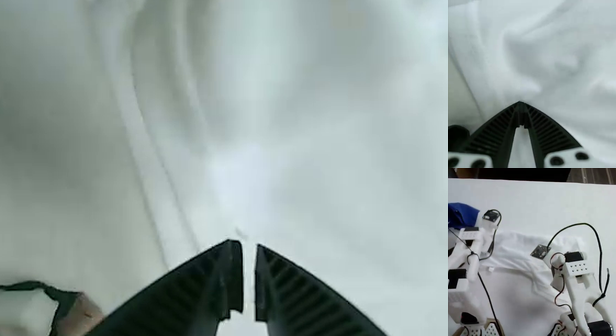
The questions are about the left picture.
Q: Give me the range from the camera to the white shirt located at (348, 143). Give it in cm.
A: 14.3
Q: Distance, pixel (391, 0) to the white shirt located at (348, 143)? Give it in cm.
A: 4.0
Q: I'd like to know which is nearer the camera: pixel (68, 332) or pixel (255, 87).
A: pixel (255, 87)
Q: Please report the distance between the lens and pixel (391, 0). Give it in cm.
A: 12.4
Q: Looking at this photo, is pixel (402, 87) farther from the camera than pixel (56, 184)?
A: no
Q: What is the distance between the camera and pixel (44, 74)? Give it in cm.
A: 15.1
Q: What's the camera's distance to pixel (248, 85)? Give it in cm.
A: 14.1
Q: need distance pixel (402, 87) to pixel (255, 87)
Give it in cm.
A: 4.1
